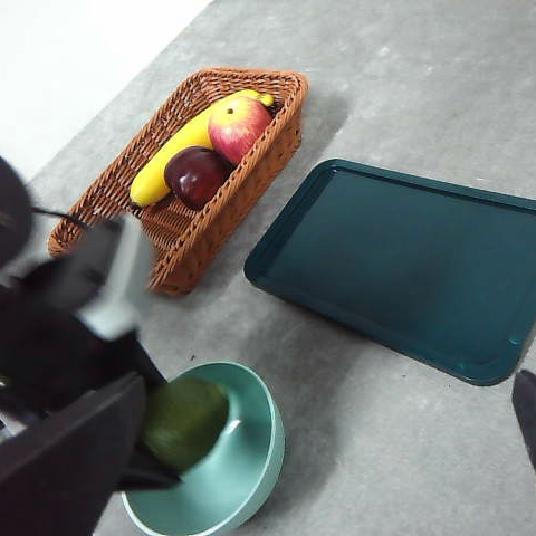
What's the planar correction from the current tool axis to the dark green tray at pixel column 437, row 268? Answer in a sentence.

To line the gripper up with the dark green tray at pixel column 437, row 268 in its own frame, it should move 8.9 cm to the right and 7.8 cm down.

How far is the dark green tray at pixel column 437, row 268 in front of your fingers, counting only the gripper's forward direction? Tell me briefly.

Estimated 27.8 cm.

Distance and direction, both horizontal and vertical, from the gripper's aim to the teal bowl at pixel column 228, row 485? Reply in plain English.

7.2 cm to the left and 20.5 cm down in the gripper frame.

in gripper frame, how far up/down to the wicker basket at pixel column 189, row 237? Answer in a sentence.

The up/down move of the end effector in its own frame that lines it up with the wicker basket at pixel column 189, row 237 is 6.7 cm down.

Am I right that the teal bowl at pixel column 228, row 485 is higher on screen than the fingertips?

No.

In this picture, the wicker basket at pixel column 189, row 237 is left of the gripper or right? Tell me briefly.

From what I can see, left.

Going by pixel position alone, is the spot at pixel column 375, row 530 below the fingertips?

Yes.

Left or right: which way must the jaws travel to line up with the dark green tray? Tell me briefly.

Right, as far as I can tell.

